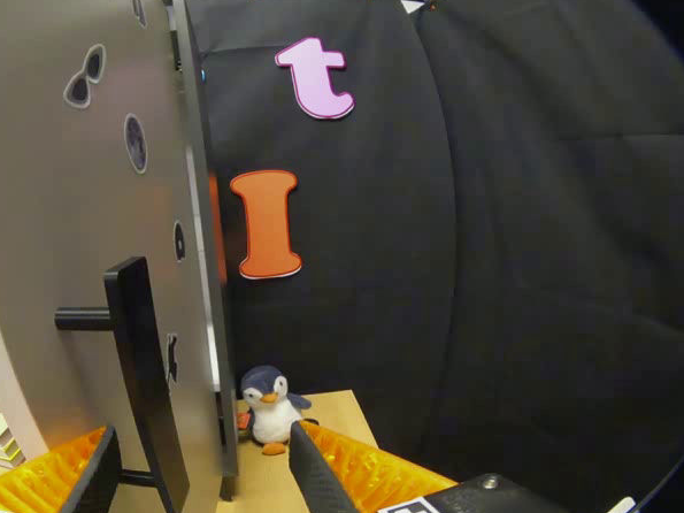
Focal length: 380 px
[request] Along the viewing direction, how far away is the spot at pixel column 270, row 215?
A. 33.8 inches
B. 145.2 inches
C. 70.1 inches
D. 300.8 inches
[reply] A
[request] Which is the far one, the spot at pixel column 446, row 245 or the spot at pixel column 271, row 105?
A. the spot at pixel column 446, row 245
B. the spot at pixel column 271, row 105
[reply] A
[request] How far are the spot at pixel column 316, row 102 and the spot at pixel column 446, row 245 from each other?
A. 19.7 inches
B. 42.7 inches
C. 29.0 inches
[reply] A
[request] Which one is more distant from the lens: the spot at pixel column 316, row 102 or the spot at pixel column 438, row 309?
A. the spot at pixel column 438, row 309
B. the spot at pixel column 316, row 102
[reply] A
